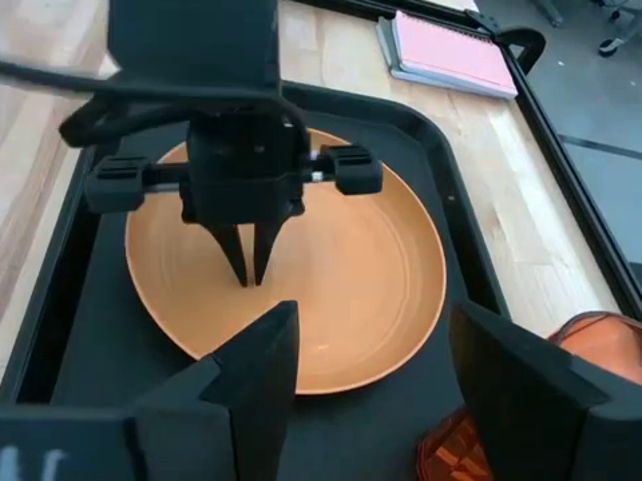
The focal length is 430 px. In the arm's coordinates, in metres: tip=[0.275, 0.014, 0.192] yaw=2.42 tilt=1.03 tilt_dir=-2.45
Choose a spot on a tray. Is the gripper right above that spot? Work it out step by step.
Tray: at (95, 353)
Spot straight below the gripper: (265, 466)
Offset right in the picture ≈ -0.117 m
Offset up in the picture ≈ 0.058 m
Picture right, in the arm's axes = (cos(yaw), sin(yaw)) = (cos(2.42), sin(2.42)) = (-0.751, 0.661)
Picture up, in the arm's axes = (-sin(yaw), cos(yaw)) = (-0.661, -0.751)
Move = offset right × picture right + offset up × picture up = -0.117 × (-0.751, 0.661) + 0.058 × (-0.661, -0.751) = (0.050, -0.121) m
Target = tip + move = (0.275, 0.014) + (0.050, -0.121) = (0.325, -0.107) m
Length of the move = √(0.050² + (-0.121)²) = 0.131 m
Lined up (within 0.02 m)? 0.131 ≥ 0.02, so no
